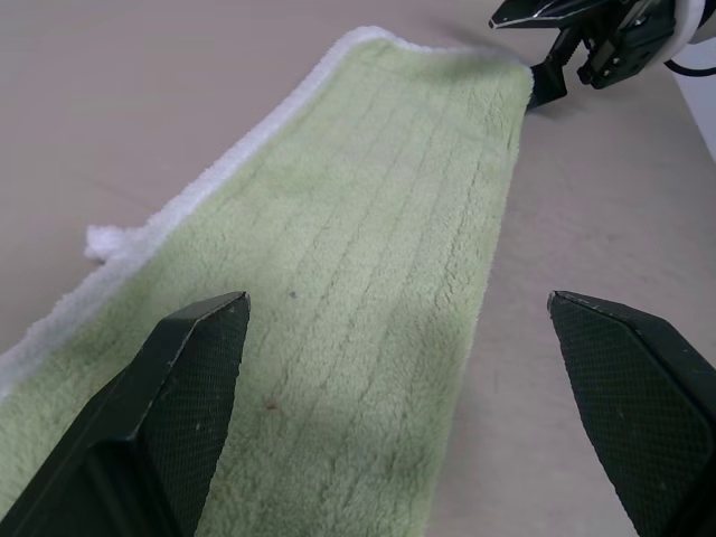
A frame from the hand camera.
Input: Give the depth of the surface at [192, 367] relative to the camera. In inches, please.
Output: 2.8 in
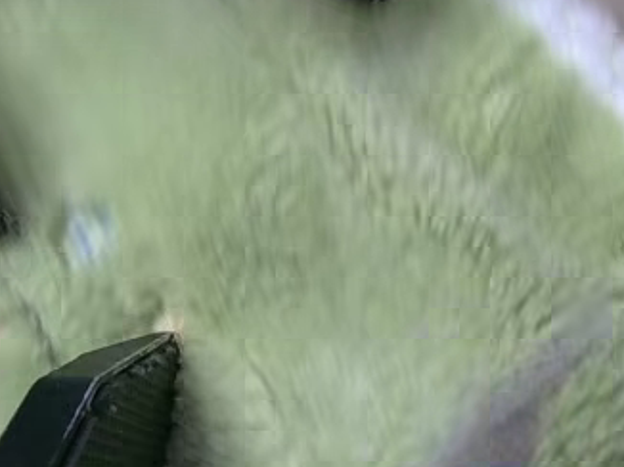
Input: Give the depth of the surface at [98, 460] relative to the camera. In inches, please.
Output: 2.8 in
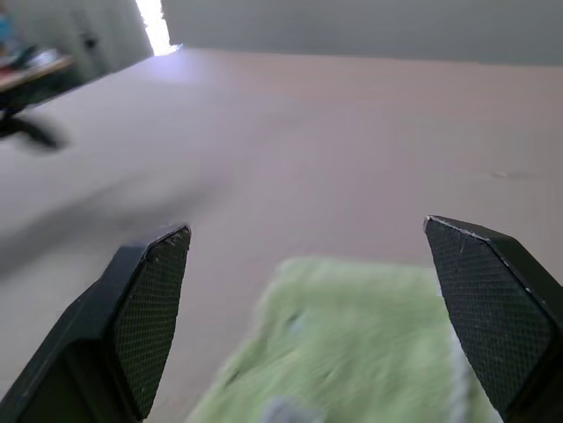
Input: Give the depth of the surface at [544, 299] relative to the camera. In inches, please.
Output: 2.4 in
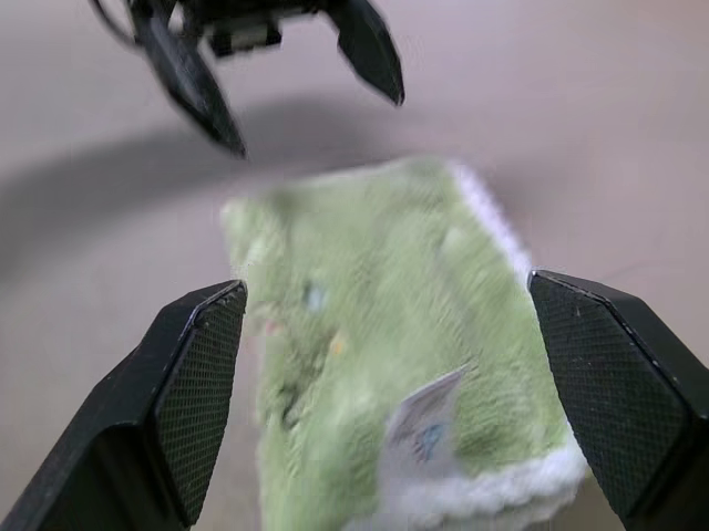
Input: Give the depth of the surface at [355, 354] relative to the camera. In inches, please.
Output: 6.5 in
